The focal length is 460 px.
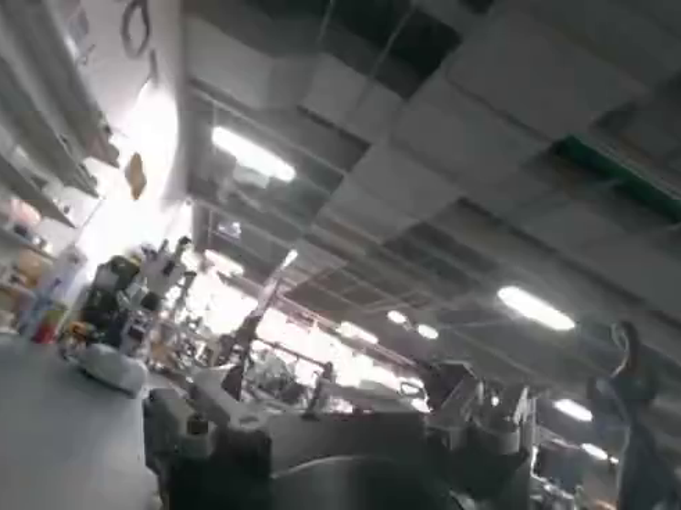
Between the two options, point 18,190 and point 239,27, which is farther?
point 239,27

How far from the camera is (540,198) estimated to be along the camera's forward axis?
446.2 cm

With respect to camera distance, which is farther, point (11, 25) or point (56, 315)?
point (56, 315)

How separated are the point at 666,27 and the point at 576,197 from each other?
205.2cm

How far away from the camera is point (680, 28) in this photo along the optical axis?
227.1cm

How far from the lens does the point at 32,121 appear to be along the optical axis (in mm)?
2571

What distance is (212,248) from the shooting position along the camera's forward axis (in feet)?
27.837

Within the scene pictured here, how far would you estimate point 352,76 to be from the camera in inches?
175.44

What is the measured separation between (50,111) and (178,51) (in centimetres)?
219.0

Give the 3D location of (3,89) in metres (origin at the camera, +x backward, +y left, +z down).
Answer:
(-2.289, 1.761, -0.865)

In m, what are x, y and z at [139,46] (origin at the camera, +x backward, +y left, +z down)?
(-3.848, 1.727, -1.787)

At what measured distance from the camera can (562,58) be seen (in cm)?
267.9

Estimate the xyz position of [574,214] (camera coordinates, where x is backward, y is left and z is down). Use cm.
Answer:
(-439.7, -217.3, -37.9)

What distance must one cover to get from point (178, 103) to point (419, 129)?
10.808ft

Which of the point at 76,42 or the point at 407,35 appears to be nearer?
the point at 76,42

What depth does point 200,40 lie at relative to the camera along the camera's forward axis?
4.739 meters

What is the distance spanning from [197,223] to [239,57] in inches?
173.19

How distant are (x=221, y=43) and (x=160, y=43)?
2.098ft

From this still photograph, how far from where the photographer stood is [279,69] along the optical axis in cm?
460.2

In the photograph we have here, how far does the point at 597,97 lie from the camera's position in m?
2.788

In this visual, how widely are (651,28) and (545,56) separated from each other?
0.515 meters
